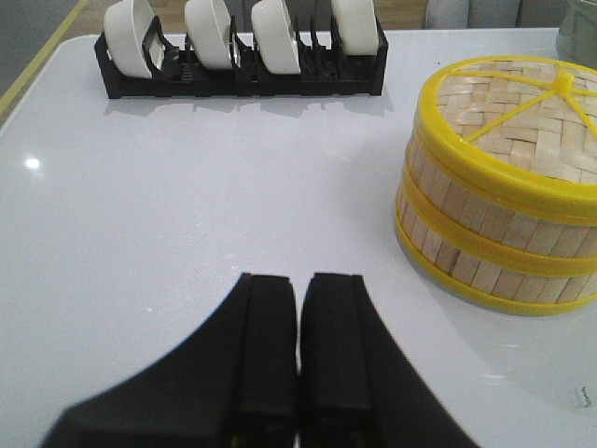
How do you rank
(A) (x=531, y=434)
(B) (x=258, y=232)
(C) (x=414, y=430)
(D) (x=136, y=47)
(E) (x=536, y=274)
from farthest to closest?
(D) (x=136, y=47), (B) (x=258, y=232), (E) (x=536, y=274), (A) (x=531, y=434), (C) (x=414, y=430)

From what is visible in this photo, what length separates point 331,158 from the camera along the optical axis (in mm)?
575

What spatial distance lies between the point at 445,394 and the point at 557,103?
0.813 ft

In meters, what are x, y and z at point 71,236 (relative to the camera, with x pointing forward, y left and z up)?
(0.470, 0.232, -0.034)

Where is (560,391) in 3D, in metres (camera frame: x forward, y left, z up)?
(0.361, -0.204, -0.147)

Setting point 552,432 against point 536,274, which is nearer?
point 552,432

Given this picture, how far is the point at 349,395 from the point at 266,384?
0.014 meters

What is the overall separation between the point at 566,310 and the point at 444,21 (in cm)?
67.0

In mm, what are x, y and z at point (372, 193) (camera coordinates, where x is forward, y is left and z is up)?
(528, -85, 11)

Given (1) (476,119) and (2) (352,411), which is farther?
(1) (476,119)

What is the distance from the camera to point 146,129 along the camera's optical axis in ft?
2.014

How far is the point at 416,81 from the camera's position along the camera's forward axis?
0.718 meters

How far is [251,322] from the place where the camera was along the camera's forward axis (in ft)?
0.309

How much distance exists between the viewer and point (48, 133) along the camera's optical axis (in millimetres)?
604

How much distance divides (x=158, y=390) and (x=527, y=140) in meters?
0.349

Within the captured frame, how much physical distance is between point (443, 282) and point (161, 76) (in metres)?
0.480

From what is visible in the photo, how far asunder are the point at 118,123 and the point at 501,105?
0.479 meters

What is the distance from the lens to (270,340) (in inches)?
3.51

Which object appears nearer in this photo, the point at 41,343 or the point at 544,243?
the point at 544,243

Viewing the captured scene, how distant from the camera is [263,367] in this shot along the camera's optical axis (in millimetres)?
82

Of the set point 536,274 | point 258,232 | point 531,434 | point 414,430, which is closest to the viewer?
point 414,430

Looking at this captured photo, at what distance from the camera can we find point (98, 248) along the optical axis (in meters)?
0.458

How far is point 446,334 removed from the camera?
0.396m
